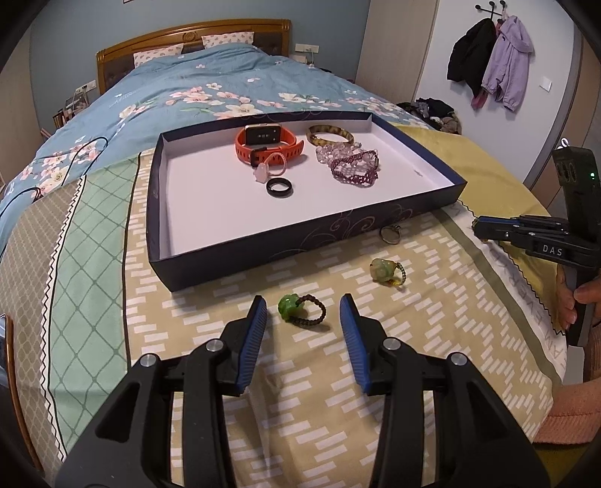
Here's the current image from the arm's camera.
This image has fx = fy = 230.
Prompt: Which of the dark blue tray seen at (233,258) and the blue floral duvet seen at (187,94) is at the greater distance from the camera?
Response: Checking the dark blue tray seen at (233,258) against the blue floral duvet seen at (187,94), the farther from the camera turns out to be the blue floral duvet.

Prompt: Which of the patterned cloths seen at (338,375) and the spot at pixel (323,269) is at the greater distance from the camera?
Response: Checking the patterned cloths seen at (338,375) against the spot at pixel (323,269), the farther from the camera turns out to be the spot at pixel (323,269).

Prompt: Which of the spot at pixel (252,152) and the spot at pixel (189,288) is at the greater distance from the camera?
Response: Checking the spot at pixel (252,152) against the spot at pixel (189,288), the farther from the camera turns out to be the spot at pixel (252,152).

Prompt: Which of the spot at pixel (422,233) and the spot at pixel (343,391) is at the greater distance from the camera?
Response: Checking the spot at pixel (422,233) against the spot at pixel (343,391), the farther from the camera turns out to be the spot at pixel (422,233).

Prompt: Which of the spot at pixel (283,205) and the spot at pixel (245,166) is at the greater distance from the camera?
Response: Checking the spot at pixel (283,205) against the spot at pixel (245,166), the farther from the camera turns out to be the spot at pixel (245,166).

